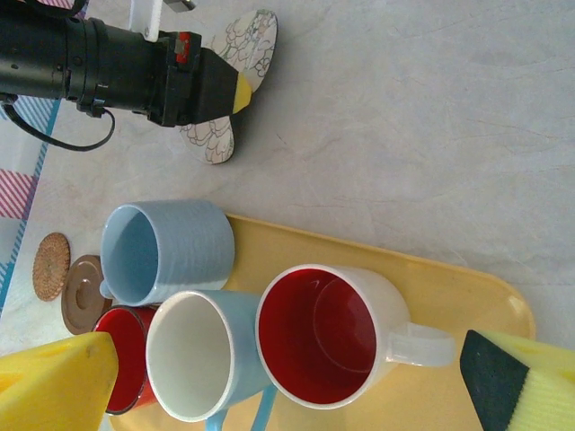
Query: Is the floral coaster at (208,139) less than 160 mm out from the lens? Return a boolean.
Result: False
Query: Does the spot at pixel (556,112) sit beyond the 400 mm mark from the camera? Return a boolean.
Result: False
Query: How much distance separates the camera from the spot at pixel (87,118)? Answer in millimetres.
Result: Approximately 578 mm
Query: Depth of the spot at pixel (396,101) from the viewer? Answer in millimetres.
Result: Approximately 295 mm
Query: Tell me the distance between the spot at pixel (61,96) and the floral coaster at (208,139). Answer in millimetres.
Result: Approximately 163 mm
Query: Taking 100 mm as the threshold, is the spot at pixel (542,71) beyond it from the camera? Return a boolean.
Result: True
